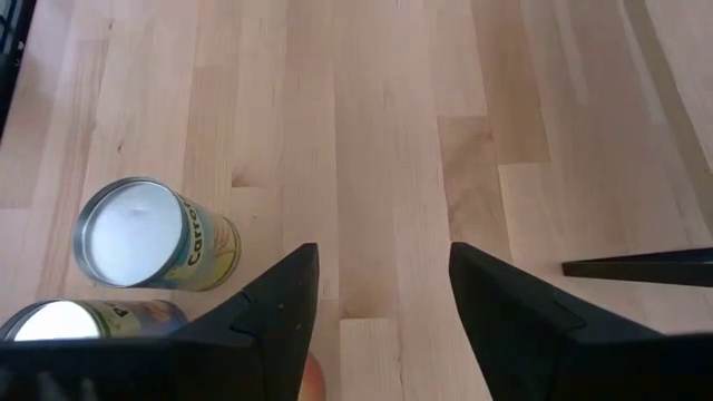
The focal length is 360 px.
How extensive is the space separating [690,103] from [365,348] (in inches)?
14.02

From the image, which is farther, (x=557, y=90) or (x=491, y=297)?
(x=557, y=90)

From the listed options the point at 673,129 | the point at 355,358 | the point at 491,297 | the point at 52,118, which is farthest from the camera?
the point at 52,118

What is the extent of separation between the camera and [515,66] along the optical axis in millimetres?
339

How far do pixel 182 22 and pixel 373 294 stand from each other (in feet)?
1.111

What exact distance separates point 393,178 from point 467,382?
0.558 ft

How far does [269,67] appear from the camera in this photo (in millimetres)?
354

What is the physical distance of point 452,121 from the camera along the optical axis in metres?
0.327

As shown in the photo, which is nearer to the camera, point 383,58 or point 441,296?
point 441,296

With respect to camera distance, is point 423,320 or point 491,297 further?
point 423,320

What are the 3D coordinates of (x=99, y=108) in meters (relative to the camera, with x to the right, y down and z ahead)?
(-0.253, -0.089, 0.353)

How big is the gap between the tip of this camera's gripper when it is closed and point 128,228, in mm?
185

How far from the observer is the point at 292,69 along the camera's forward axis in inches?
13.85

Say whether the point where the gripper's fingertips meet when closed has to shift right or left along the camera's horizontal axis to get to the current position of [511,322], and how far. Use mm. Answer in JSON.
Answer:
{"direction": "right", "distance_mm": 22}

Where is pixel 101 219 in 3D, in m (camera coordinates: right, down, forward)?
(-0.157, 0.013, 0.221)

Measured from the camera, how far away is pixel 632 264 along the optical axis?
20.7cm

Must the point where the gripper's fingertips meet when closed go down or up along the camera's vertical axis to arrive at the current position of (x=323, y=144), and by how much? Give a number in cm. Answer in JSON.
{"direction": "up", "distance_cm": 6.8}

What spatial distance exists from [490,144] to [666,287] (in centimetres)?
17.5

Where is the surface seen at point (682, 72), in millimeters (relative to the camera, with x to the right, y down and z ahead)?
(300, -115, 327)

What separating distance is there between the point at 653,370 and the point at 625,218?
0.313m

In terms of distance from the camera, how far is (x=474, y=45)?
0.348 meters

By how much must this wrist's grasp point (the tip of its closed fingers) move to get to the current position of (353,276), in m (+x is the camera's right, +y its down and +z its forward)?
(-0.012, 0.046, 0.186)

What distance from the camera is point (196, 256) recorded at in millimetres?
234

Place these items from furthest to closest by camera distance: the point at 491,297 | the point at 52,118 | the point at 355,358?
the point at 52,118 → the point at 355,358 → the point at 491,297

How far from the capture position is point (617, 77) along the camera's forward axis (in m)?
0.330

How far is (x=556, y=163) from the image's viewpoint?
0.311 meters
